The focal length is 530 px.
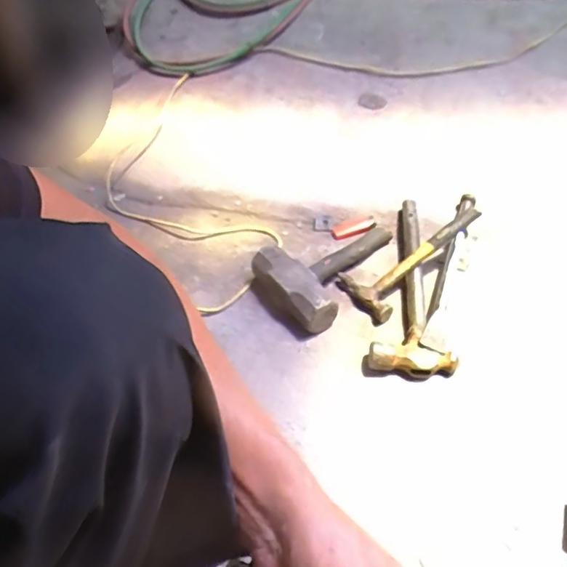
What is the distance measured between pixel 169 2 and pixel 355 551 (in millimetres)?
1282

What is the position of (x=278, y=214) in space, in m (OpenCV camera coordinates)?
(-0.009, -0.126, 0.958)

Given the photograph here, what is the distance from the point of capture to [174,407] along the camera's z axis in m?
0.224

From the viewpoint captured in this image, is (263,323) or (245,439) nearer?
(245,439)

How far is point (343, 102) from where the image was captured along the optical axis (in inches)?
44.49

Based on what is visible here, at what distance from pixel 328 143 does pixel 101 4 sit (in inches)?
26.67

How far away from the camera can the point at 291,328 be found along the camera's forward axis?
31.54 inches

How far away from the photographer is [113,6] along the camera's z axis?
126.5 centimetres

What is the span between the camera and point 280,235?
3.099 ft

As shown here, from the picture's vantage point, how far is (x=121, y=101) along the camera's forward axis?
119.7cm

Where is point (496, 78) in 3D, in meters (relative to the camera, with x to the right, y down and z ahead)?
(0.467, -0.449, 1.158)

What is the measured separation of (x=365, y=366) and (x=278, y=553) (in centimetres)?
47.7

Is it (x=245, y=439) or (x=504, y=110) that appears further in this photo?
(x=504, y=110)

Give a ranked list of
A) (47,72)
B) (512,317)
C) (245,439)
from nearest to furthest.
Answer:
(245,439) < (512,317) < (47,72)

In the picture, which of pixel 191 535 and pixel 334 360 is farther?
pixel 334 360

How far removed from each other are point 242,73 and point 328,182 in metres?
0.306

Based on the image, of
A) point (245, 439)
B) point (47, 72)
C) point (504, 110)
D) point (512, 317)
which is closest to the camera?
point (245, 439)

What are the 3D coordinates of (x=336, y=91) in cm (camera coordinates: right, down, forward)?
(11.4, -41.5, 113.9)

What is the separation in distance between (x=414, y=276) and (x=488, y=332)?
20.7 cm

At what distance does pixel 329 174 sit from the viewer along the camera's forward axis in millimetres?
1226

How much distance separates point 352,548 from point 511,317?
2.603 feet

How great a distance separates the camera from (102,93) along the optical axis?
1210mm

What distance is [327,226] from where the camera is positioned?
0.945m
